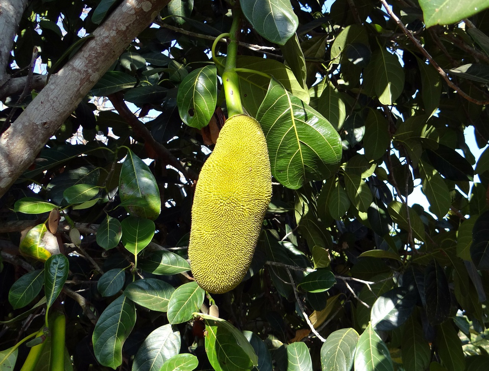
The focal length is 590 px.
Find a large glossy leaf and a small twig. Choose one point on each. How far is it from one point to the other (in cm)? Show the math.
Large glossy leaf: at (297, 139), depth: about 104.9 cm
Small twig: at (302, 308), depth: about 131.0 cm
Difference in the image plane: about 35.5 cm
Depth difference = 131.0 - 104.9 = 26.1 cm
Total distance = sqrt(difference in the image plane^2 + depth difference^2) = sqrt(35.5^2 + 26.1^2) = 44.1 cm
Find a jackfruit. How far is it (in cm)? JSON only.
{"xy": [229, 205], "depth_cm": 95.4}
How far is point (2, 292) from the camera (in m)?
1.610
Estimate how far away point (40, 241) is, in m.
1.166
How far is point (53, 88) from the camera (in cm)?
102.0
